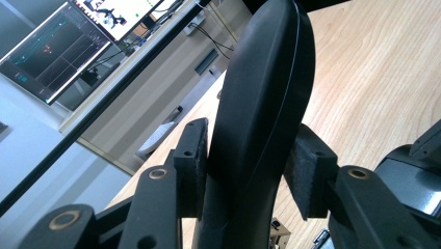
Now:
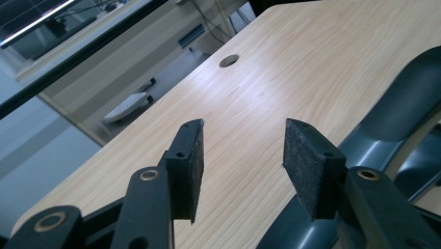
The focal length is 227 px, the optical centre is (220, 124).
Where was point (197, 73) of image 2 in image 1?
[198, 107]
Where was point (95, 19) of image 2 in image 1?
[119, 64]
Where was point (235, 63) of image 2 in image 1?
hidden
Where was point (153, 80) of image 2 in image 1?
[180, 108]
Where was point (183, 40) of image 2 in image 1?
[199, 67]
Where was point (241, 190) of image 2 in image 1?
hidden
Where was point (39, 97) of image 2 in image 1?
[79, 142]
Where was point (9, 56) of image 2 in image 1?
[55, 110]
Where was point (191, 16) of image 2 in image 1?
[204, 43]
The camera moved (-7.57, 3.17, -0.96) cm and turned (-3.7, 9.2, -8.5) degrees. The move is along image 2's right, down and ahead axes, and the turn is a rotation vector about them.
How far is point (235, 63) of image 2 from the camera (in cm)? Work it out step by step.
Same point in image 1: hidden, so can't triangulate
Depth by eye ≈ 49.4 cm
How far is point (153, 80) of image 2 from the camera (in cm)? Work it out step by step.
Same point in image 1: (180, 108)
Lens distortion: small
Without the rotation = (180, 108) rotated by (3.7, -9.2, 8.5) degrees = (145, 83)
Disparity in x = 145 - 153 = -8 px, too small to triangulate
Depth by eye ≈ 222.6 cm
